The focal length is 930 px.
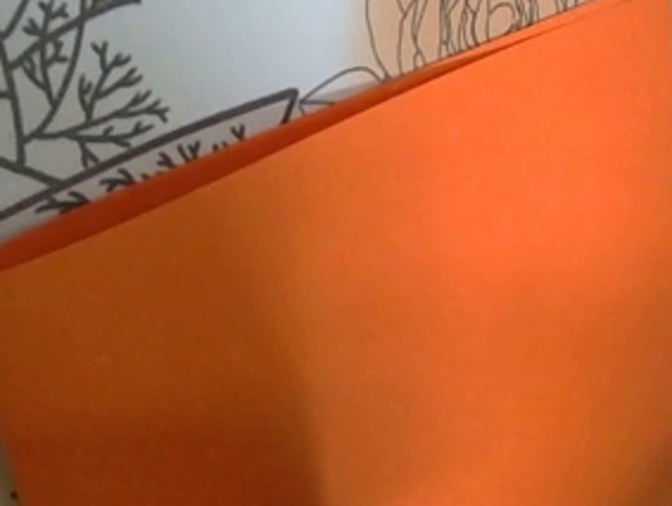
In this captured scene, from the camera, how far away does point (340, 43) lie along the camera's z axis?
0.086 metres

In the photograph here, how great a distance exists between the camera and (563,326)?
11.7 centimetres

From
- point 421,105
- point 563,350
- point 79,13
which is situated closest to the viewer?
point 79,13

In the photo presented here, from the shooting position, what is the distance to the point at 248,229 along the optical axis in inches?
3.24

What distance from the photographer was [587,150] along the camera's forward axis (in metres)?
0.113

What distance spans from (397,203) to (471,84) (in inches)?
0.61

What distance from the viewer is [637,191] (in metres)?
0.122

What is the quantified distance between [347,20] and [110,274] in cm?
3.3

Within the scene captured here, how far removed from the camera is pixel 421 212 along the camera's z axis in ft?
0.316

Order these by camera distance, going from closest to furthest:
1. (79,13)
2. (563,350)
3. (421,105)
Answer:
(79,13) → (421,105) → (563,350)

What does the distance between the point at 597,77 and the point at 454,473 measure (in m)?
0.050

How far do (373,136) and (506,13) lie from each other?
2.3cm

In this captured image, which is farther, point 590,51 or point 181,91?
point 590,51

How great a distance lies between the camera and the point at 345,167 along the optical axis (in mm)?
88

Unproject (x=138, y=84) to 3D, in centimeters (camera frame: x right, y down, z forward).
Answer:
(-1.6, -1.4, 7.4)

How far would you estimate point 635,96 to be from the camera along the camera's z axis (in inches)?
4.63

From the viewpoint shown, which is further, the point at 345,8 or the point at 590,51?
the point at 590,51

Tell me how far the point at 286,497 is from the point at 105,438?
22 mm

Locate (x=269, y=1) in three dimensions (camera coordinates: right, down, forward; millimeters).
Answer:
(-6, -22, 80)

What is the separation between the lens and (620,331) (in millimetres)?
126

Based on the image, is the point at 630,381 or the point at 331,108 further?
the point at 630,381

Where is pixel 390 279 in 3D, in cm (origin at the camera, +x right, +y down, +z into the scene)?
(0.6, 0.3, 9.5)
